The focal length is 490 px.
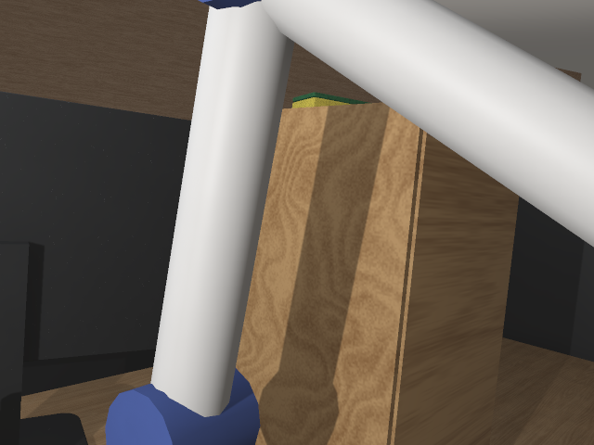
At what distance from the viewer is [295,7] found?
10.47 inches

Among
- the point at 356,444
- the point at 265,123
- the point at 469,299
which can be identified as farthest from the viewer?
the point at 469,299

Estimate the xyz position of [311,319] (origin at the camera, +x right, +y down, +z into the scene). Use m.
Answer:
(0.015, 0.101, 0.512)

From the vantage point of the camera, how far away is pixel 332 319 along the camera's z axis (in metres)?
0.493

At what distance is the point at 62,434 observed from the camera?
677 millimetres

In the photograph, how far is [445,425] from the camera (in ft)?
1.749

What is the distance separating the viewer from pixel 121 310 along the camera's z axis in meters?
0.679

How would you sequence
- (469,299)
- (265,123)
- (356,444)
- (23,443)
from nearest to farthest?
1. (265,123)
2. (356,444)
3. (469,299)
4. (23,443)

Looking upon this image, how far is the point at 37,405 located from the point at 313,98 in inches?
25.04

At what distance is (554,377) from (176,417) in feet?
3.491

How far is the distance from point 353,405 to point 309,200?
208 mm

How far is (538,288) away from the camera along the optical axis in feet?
4.433

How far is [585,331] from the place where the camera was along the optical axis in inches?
50.10

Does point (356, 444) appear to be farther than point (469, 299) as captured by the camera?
No

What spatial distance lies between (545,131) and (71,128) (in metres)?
0.577

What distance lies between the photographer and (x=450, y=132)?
234mm

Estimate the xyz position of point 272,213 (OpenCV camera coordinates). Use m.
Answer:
(-0.028, -0.010, 0.553)

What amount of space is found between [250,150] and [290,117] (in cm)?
24.8

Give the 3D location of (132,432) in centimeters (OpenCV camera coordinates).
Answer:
(-10.8, 13.7, 32.1)

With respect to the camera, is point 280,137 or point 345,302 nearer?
point 345,302

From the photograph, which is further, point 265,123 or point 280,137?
point 280,137

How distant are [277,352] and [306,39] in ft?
1.207

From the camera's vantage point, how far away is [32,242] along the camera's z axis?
2.014ft
